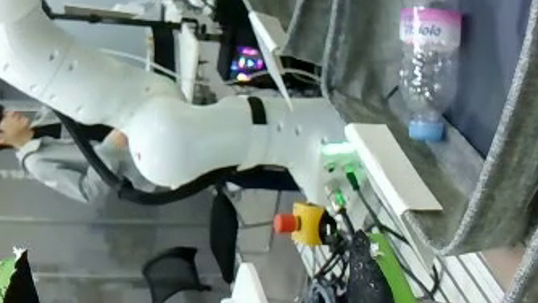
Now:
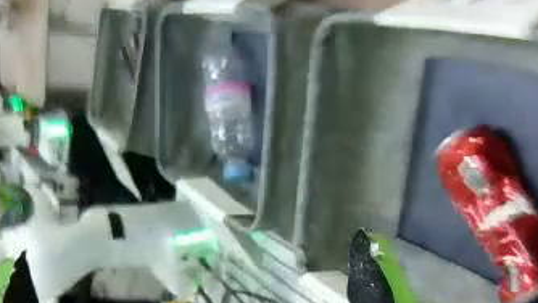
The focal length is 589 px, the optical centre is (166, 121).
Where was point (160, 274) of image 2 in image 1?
[301, 180]
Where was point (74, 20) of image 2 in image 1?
out of view
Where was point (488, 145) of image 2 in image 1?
out of view
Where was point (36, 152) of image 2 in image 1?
out of view
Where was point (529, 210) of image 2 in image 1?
out of view
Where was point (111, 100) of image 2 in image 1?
out of view
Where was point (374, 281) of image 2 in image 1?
on the gripper
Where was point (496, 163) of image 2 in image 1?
out of view
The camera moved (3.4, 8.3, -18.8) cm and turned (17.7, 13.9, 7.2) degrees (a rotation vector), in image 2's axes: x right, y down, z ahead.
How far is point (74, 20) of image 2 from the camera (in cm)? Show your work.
Same point in image 1: out of view, so can't triangulate
Depth ≈ 218.4 cm
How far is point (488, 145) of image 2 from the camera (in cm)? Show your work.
Same point in image 1: out of view, so can't triangulate
Depth ≈ 37.3 cm
